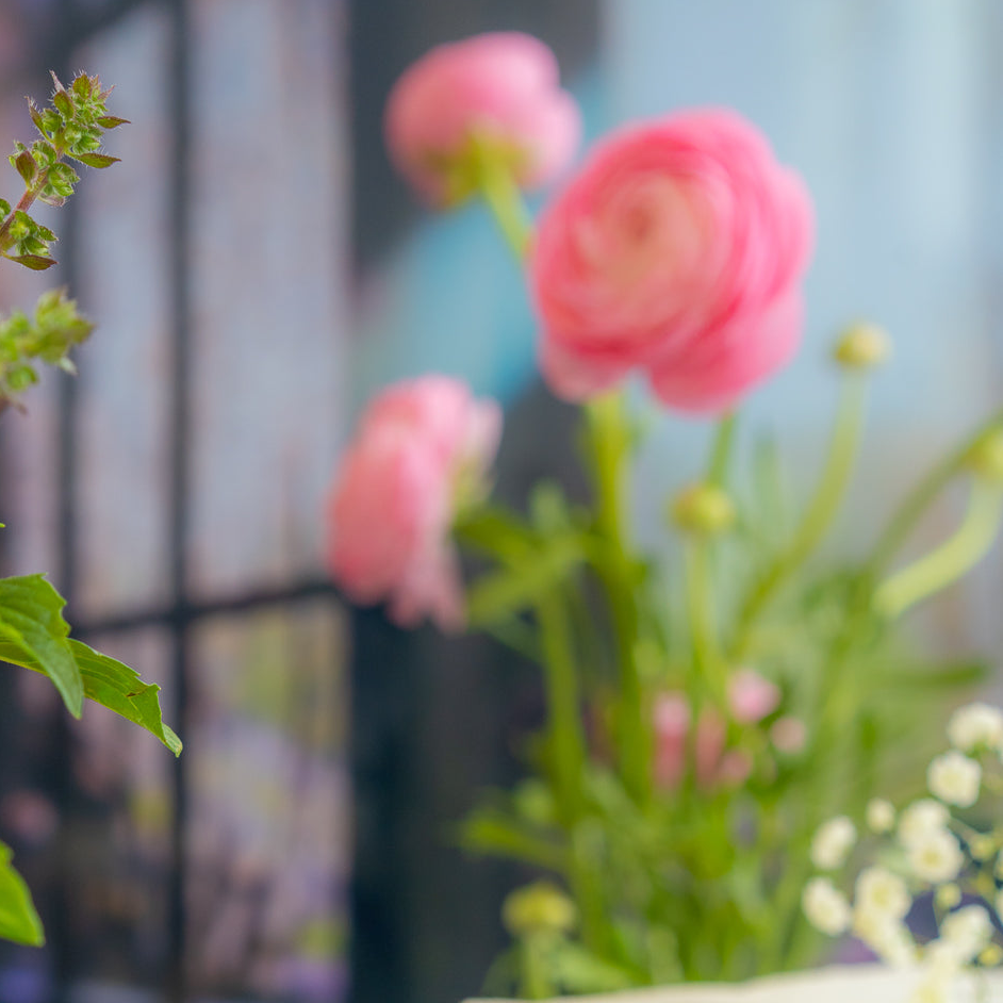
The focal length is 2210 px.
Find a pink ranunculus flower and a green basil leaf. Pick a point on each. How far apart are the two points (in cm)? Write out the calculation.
Pink ranunculus flower: at (673, 262), depth ≈ 47.7 cm
Green basil leaf: at (122, 692), depth ≈ 26.2 cm
Difference in the image plane ≈ 12.9 cm
Depth difference = 47.7 - 26.2 = 21.5 cm
Total distance = √(difference in the image plane² + depth difference²) = √(12.9² + 21.5²) = 25.1 cm
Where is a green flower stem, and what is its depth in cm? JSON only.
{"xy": [619, 565], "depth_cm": 53.7}
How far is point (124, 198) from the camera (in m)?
0.652
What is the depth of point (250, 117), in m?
0.661
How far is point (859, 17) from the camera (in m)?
0.701
